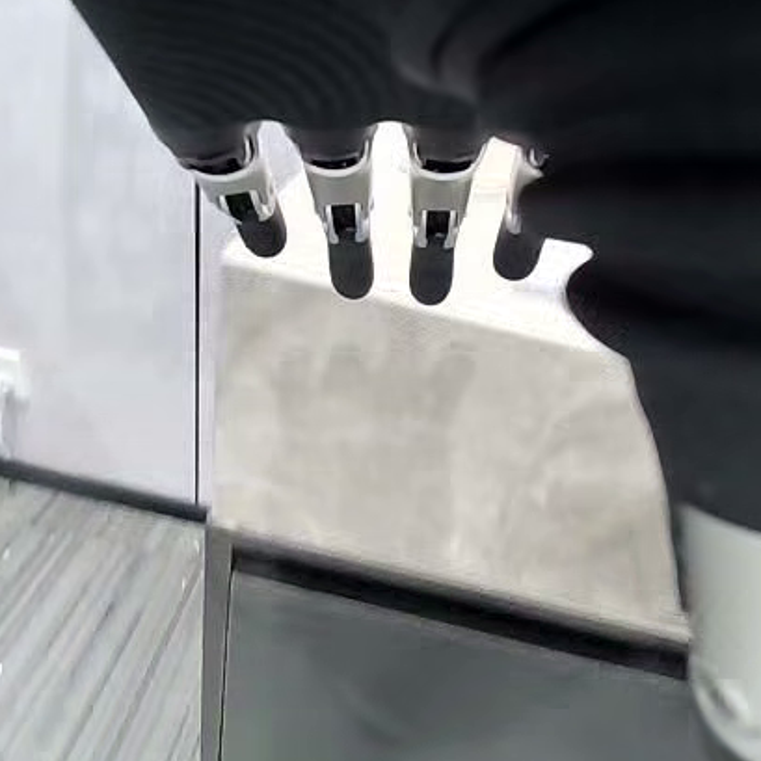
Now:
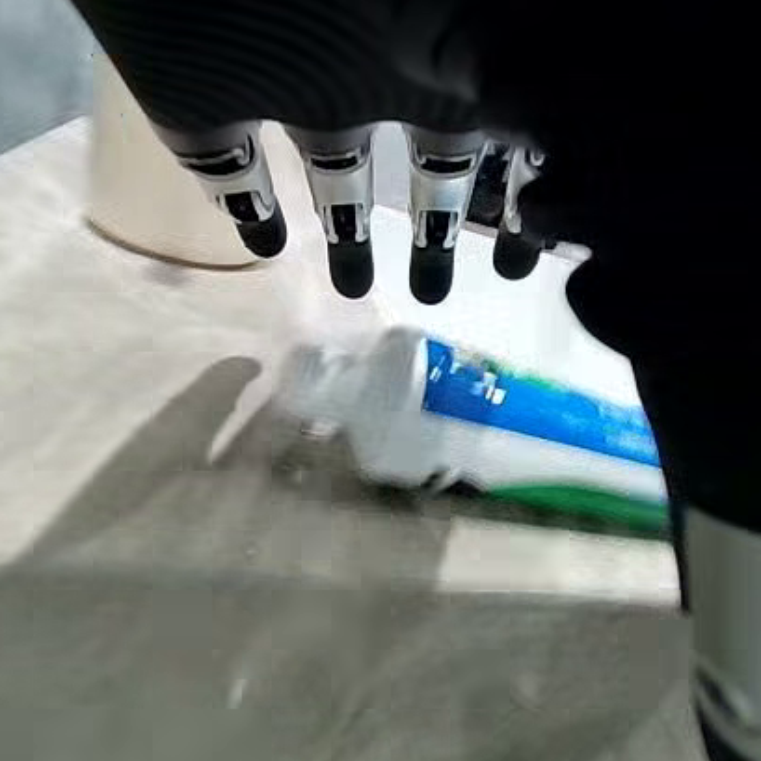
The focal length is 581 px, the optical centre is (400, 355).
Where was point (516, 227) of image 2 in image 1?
on the gripper
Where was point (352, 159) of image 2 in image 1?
on the gripper
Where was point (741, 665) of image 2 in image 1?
on the gripper
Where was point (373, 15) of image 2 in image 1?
on the gripper
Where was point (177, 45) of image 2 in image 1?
on the gripper
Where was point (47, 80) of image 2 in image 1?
hidden
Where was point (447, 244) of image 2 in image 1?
on the gripper
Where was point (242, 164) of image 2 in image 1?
on the gripper
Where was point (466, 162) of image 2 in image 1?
on the gripper
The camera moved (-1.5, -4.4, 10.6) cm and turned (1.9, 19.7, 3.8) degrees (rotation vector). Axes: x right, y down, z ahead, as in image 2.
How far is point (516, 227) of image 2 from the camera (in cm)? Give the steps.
In image 1: it moves with the camera, so can't triangulate
Depth ≈ 15.6 cm
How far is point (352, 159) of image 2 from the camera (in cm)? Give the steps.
In image 1: it moves with the camera, so can't triangulate
Depth ≈ 13.6 cm
